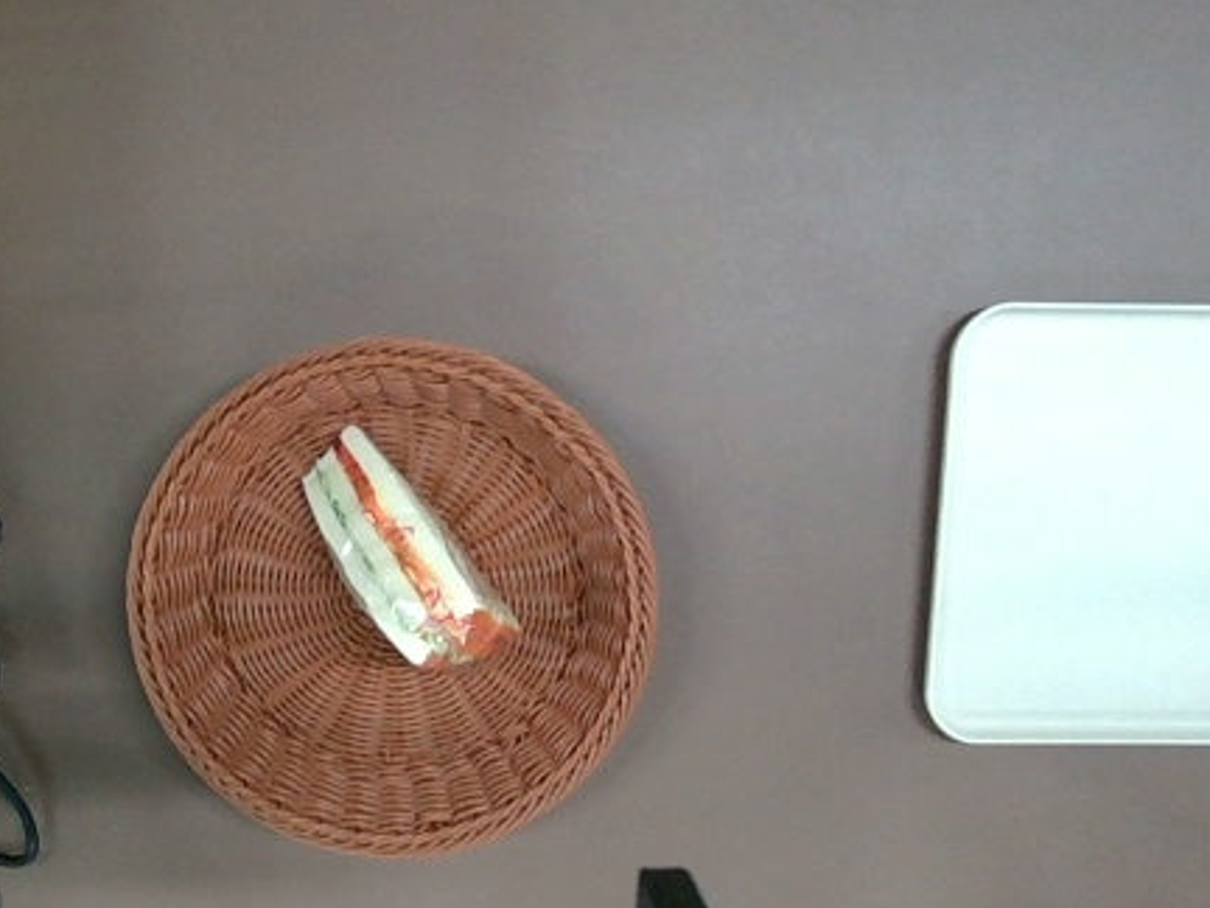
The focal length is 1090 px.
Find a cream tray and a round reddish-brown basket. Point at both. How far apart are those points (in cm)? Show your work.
Cream tray: at (1155, 522), depth ≈ 64.6 cm
Round reddish-brown basket: at (228, 702), depth ≈ 64.2 cm
Gap across the image ≈ 56.4 cm
Depth gap = 64.6 - 64.2 = 0.4 cm
Distance = sqrt(gap across the image^2 + depth gap^2) = sqrt(56.4^2 + 0.4^2) = 56.4 cm
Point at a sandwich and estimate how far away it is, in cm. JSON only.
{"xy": [407, 553], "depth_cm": 54.8}
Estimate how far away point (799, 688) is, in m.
0.668
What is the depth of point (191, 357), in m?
0.635
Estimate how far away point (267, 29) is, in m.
0.607
